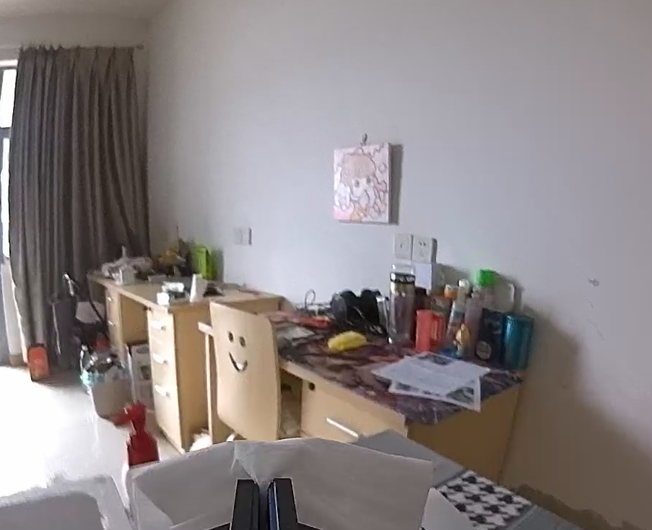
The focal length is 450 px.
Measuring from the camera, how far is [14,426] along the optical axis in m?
1.960

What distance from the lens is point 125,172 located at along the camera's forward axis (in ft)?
11.263

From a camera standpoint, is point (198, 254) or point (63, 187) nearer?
point (198, 254)

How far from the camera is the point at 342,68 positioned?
5.666 feet

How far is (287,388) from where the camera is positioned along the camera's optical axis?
1159mm

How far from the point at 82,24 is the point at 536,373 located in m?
4.062

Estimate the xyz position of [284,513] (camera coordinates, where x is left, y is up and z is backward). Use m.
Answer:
(0.009, -0.057, -0.091)

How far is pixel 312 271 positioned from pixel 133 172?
2.335 metres

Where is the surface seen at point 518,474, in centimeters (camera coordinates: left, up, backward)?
(-61.2, -59.4, -116.3)

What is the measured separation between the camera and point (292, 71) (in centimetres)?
197.6

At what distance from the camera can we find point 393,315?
52.80 inches

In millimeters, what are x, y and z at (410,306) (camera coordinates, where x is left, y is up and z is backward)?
(-253, -117, -1319)

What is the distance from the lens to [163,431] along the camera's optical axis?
2.009 metres

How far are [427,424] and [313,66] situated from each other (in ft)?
5.305

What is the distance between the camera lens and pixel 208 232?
8.843ft

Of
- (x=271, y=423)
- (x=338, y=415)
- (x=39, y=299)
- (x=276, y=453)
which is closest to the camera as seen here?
(x=276, y=453)

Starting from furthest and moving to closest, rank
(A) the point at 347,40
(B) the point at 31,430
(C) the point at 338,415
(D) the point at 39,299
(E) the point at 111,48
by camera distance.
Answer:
(E) the point at 111,48 > (D) the point at 39,299 > (B) the point at 31,430 > (A) the point at 347,40 > (C) the point at 338,415

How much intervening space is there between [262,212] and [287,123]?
0.475 m

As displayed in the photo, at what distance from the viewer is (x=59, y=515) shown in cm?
22.8

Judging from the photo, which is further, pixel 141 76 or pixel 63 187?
pixel 141 76

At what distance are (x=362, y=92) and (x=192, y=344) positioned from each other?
48.88 inches

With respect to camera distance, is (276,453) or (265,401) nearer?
(276,453)

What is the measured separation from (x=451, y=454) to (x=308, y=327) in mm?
655
